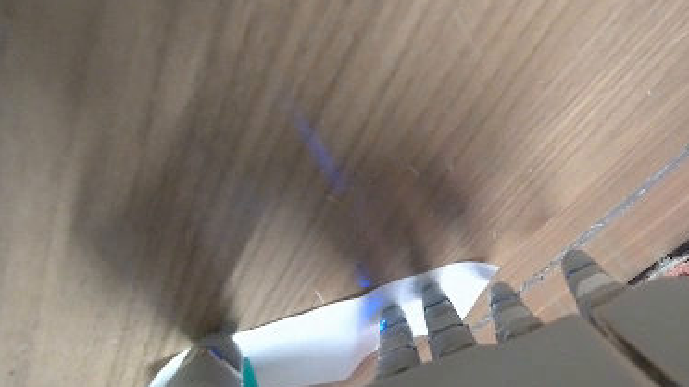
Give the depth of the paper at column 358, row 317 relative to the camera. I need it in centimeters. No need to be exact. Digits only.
19

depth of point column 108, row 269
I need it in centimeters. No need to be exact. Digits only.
11

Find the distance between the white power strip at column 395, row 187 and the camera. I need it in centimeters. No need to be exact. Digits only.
no white power strip in view

